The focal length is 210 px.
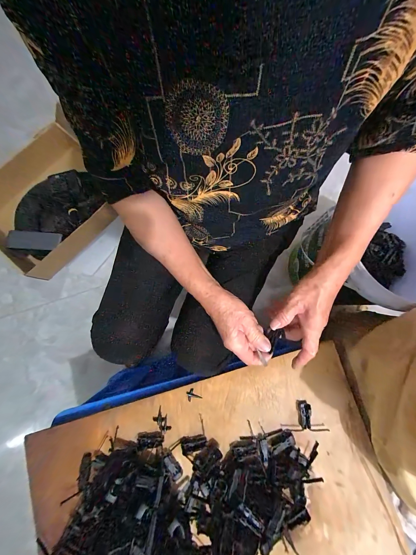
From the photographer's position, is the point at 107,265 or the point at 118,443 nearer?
the point at 118,443

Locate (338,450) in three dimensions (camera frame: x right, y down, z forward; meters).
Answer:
(0.253, 0.335, 0.404)

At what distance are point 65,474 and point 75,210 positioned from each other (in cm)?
56.9

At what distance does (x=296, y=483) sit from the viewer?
14.65 inches

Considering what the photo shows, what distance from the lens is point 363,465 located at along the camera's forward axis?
0.401 m

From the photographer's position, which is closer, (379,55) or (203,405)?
(379,55)

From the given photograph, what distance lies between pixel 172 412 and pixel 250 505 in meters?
0.197

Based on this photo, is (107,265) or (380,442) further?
(107,265)

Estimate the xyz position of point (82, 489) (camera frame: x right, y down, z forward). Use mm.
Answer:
(-226, 381, 374)

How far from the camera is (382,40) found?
154 millimetres

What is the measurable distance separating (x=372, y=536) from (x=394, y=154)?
2.105ft

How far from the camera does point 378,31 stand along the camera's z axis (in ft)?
0.487

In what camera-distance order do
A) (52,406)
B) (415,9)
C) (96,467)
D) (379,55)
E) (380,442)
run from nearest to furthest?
(415,9) < (379,55) < (380,442) < (96,467) < (52,406)

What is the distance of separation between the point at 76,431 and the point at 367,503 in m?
0.566

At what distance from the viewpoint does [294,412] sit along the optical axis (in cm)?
41.2

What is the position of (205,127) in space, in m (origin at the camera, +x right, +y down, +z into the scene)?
(-0.003, -0.151, 0.210)

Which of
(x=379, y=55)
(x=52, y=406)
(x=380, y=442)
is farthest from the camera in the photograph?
(x=52, y=406)

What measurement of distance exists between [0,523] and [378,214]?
149.0 cm

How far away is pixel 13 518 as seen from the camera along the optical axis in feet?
2.630

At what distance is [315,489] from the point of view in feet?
1.296

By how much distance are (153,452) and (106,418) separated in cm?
11.1

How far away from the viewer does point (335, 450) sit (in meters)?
0.404

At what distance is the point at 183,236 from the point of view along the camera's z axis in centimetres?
34.0
